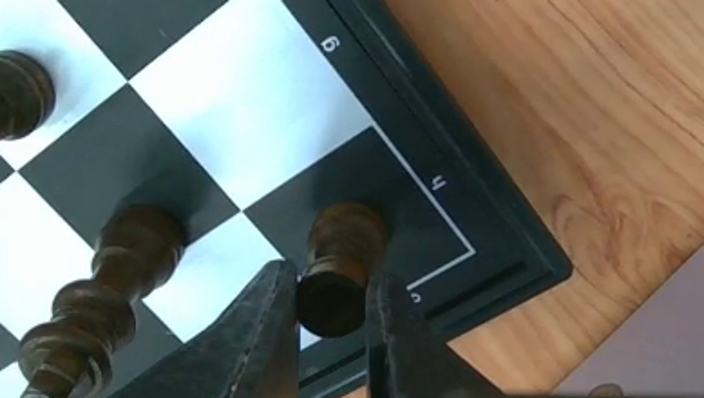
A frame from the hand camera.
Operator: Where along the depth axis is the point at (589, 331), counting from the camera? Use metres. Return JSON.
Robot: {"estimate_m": 0.195}
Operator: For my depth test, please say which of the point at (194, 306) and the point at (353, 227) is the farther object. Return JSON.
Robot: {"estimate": "point at (194, 306)"}
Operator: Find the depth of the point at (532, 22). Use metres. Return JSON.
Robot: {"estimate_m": 0.161}
